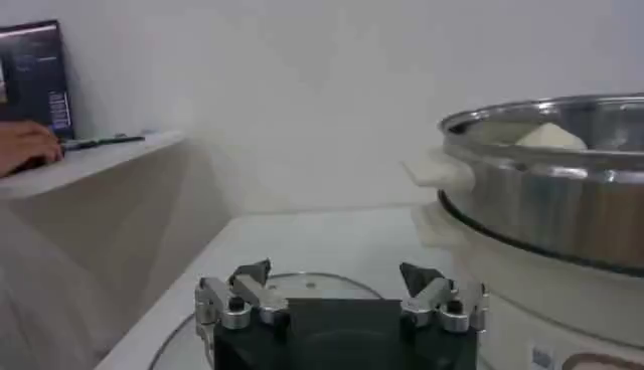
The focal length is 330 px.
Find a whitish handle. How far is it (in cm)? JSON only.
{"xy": [437, 171], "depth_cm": 27.2}
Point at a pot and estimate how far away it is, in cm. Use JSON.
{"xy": [553, 199], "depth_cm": 20.4}
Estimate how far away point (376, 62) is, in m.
0.63
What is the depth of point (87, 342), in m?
0.99
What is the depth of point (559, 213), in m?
0.20
